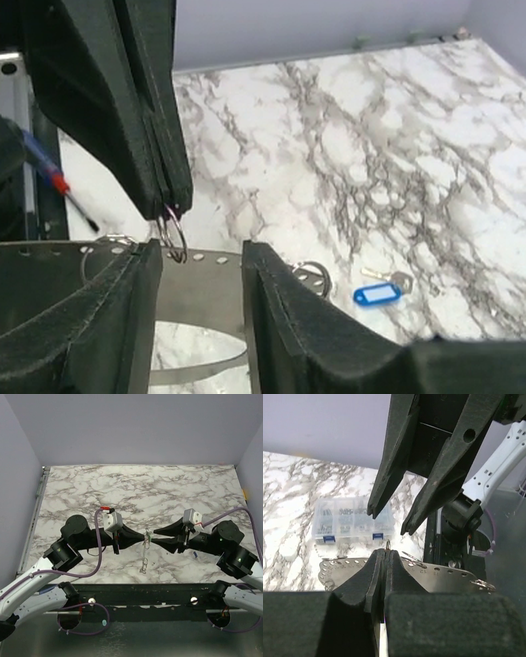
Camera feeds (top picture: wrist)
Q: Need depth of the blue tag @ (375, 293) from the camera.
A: That's 52.7 cm.
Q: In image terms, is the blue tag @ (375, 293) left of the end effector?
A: No
